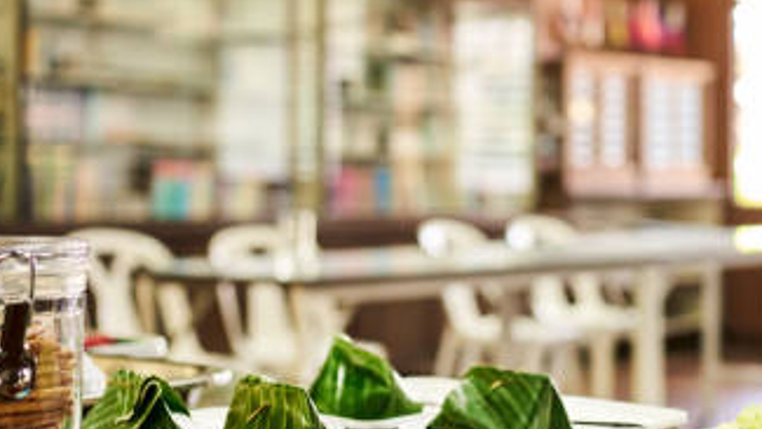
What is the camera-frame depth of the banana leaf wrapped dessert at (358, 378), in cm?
113.5
